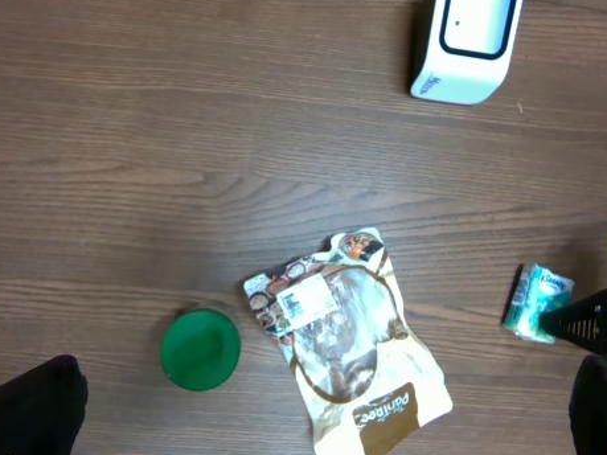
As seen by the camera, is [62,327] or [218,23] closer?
[62,327]

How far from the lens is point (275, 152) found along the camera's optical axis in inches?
18.23

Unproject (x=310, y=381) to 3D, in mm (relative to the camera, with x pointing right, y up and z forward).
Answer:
(7, -158, 440)

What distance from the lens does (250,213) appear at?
453 millimetres

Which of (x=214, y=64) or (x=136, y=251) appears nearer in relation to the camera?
(x=136, y=251)

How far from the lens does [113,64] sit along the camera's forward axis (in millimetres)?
450

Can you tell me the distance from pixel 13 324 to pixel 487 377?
49.3 centimetres

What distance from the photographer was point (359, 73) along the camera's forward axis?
484 millimetres

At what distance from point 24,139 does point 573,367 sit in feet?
2.11

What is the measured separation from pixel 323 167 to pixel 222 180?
0.356ft

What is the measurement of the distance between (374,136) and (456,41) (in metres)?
0.12

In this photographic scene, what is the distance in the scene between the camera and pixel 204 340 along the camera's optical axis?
13.93 inches

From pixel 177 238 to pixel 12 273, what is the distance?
0.16 m

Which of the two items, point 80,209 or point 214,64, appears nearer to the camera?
point 80,209

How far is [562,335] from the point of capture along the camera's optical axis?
1.434 feet

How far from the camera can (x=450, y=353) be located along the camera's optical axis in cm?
46.8

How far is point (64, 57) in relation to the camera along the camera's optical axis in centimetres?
44.4

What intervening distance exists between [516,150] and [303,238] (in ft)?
0.89

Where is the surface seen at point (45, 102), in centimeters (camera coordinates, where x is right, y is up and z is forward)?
(-26.4, 12.8, 43.7)

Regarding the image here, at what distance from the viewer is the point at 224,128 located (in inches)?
18.05

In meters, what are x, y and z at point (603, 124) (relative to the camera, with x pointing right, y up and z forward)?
(0.366, 0.125, 0.519)
